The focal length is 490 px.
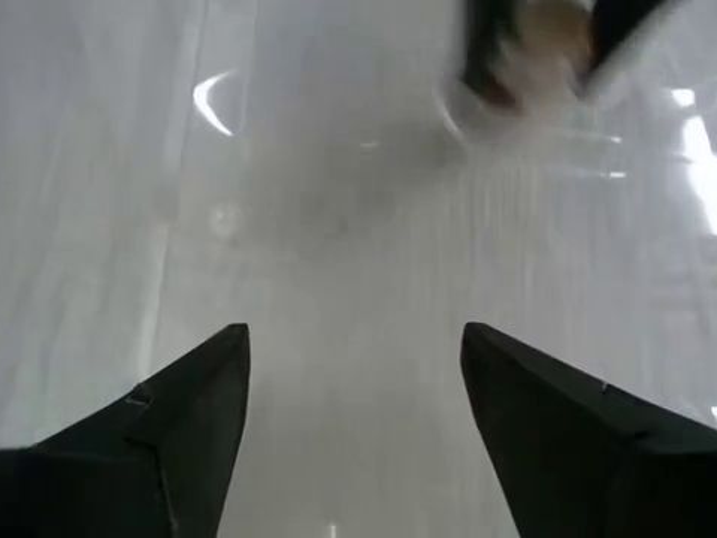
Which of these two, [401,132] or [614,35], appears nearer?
[614,35]

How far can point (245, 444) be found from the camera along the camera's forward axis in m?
0.17

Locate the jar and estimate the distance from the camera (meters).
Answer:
(545, 35), 0.171 meters

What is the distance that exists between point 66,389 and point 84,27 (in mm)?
162

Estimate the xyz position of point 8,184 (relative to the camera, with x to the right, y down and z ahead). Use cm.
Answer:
(-13.8, -3.3, 18.0)

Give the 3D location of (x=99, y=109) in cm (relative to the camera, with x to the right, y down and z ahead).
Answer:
(-11.1, -6.8, 20.0)

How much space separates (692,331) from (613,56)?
0.447ft

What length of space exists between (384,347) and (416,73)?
0.460ft

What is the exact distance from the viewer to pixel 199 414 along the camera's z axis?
6.9 centimetres

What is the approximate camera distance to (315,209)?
20.9cm

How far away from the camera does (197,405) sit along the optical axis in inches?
2.70

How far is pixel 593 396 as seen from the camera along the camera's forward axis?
75 millimetres

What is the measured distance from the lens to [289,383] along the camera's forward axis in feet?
0.60

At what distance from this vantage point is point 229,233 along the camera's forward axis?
0.20 meters

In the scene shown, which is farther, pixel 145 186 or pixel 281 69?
pixel 281 69

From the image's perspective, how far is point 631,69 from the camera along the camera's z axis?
0.29 metres

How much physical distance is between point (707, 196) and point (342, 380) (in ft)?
0.72

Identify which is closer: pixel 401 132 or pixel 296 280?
pixel 296 280
